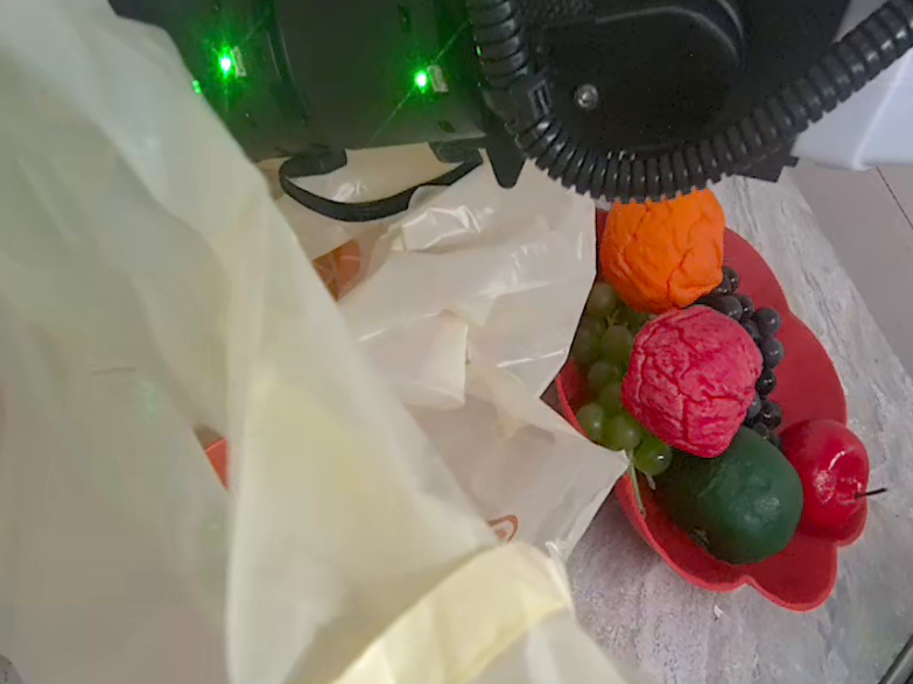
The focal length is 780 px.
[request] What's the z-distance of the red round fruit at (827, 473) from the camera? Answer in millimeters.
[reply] approximately 456mm
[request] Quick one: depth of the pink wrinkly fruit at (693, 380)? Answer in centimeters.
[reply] approximately 38.1cm
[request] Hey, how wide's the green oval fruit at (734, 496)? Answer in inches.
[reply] approximately 2.6in
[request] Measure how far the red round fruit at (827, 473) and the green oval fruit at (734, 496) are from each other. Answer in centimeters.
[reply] approximately 8.7cm
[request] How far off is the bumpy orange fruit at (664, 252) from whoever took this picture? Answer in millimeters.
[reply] approximately 419mm
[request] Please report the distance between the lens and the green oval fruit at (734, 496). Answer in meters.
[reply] approximately 0.402m
